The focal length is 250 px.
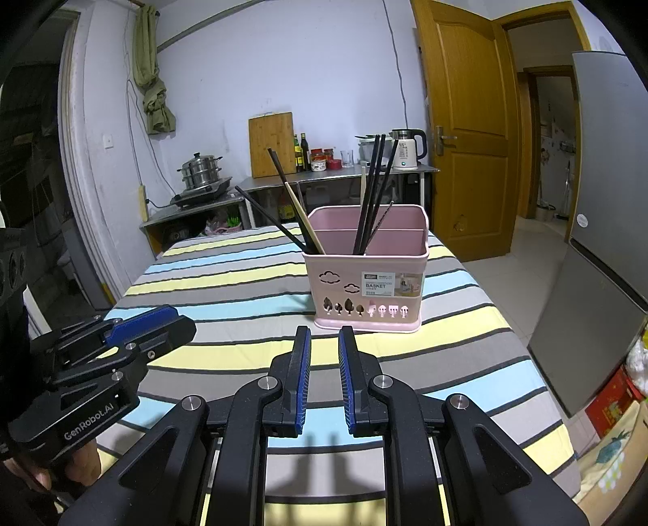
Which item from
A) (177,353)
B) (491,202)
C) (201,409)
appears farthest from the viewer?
(491,202)

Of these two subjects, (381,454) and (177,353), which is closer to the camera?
(381,454)

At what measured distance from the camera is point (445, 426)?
6.1cm

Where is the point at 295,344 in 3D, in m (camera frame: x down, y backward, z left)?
(0.032, -0.105, 0.011)

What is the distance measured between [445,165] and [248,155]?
4.300 ft

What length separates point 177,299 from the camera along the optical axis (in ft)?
1.425

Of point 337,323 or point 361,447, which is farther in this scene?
point 337,323

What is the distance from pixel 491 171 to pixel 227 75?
77.07 inches

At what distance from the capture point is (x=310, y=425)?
8.27 inches

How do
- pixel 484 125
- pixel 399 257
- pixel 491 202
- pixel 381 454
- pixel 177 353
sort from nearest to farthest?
pixel 381 454, pixel 399 257, pixel 177 353, pixel 484 125, pixel 491 202

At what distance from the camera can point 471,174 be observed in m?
1.338

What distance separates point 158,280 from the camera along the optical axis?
51.2cm

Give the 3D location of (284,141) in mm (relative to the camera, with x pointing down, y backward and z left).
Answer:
(-853, -1476, 244)

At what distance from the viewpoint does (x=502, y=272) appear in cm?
149.8

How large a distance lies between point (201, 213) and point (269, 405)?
1.621 meters

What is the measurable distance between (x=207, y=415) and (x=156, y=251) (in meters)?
1.702

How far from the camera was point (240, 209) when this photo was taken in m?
1.286

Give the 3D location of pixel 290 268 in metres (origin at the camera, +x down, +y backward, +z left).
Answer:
(-0.006, -0.479, 0.060)

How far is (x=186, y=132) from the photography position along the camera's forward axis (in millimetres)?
1418

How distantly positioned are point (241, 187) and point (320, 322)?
1.249 meters

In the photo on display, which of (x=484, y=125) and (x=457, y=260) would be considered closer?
(x=457, y=260)

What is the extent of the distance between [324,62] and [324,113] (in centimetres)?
40.1

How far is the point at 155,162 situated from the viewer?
1.364 metres
